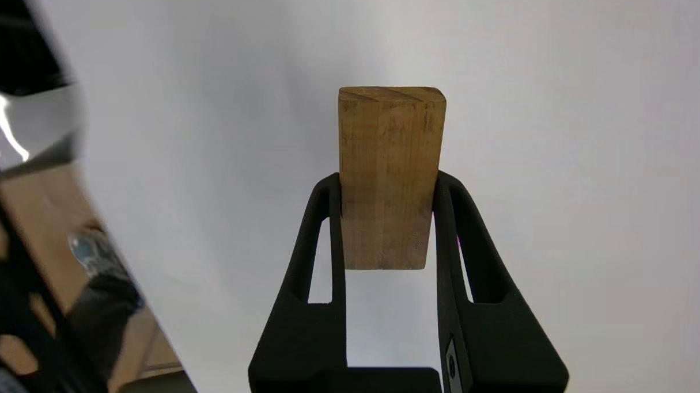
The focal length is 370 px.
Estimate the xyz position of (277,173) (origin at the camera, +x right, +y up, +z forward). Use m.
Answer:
(-0.056, 0.018, 0.290)

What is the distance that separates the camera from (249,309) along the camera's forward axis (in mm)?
335

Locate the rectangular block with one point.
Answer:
(390, 176)

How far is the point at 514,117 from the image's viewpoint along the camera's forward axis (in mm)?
288

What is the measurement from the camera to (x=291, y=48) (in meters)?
0.258

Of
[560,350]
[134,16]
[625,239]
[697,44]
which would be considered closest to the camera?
[134,16]

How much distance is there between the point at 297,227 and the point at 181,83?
0.138 meters

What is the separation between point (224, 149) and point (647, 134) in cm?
33.8

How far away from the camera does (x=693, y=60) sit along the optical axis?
0.282m

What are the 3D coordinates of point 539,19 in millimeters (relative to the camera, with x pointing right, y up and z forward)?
(134, 126, 263)

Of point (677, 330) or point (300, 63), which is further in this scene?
point (677, 330)

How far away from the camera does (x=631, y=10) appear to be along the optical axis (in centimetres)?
26.5

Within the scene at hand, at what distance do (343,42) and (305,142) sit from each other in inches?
3.02

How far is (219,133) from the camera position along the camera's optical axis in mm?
276

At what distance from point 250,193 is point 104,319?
0.875 metres

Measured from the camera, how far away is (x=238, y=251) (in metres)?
0.312

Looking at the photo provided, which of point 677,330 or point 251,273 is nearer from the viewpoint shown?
point 251,273

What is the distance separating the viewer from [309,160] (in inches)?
11.37
